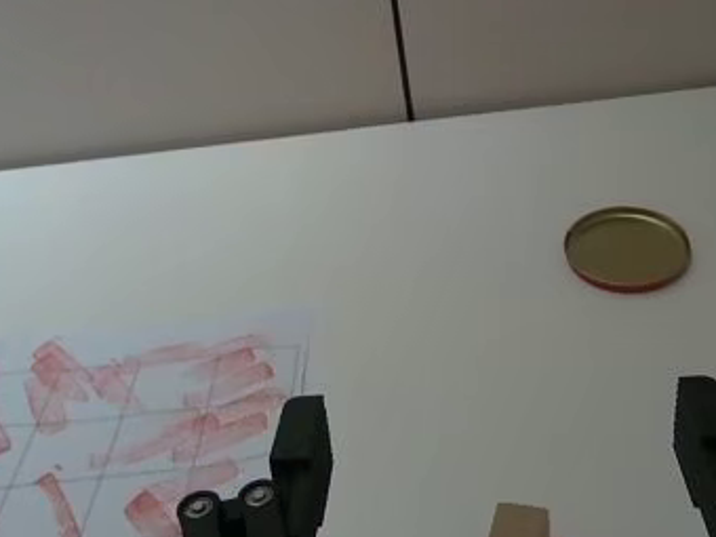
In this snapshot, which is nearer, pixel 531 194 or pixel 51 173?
pixel 531 194

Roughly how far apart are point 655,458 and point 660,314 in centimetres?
8.2

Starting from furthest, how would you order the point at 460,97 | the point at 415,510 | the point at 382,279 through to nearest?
the point at 460,97, the point at 382,279, the point at 415,510

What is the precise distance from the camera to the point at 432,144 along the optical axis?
1.739 feet

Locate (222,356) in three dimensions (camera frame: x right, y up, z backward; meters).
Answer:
(-0.064, -0.042, -0.421)

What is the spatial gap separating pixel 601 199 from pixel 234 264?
0.684 feet

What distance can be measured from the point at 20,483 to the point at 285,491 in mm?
263

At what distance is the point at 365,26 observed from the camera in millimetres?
519

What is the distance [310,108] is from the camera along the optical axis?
0.560 meters

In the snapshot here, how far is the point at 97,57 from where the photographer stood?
1.779ft

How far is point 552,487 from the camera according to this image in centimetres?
33.5

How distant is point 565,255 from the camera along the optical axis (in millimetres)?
425

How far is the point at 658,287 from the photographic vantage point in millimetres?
402

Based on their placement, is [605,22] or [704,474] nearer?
[704,474]

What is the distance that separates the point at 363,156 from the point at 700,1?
238 mm

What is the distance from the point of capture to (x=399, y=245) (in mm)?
460

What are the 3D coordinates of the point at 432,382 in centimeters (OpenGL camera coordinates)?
(3.5, -5.2, -38.6)

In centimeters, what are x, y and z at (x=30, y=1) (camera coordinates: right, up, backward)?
(-19.6, 16.2, -51.8)

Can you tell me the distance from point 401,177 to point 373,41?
93mm

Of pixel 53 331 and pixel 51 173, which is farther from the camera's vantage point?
pixel 51 173

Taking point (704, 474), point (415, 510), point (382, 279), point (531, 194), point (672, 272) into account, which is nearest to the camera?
point (704, 474)

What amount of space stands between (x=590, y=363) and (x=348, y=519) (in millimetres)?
128

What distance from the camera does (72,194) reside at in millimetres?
549
